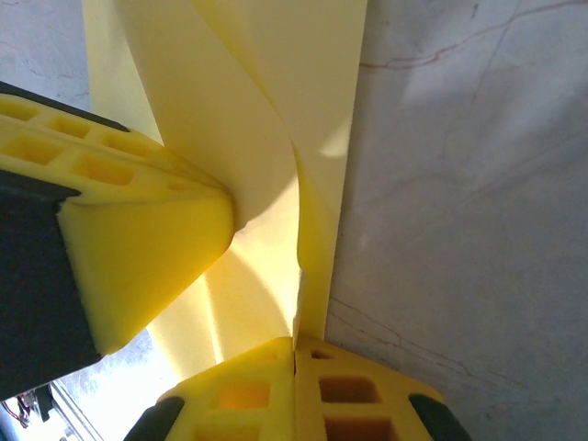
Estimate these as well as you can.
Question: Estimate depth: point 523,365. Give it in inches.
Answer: It's about 2.4 inches away.

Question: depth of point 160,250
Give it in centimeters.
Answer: Somewhere near 7.1 centimeters.

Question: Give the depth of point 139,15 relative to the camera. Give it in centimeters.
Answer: Around 9.0 centimeters.

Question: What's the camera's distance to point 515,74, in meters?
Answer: It's 0.049 meters away.

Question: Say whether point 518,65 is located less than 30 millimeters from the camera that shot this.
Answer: no

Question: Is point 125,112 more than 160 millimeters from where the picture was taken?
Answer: no

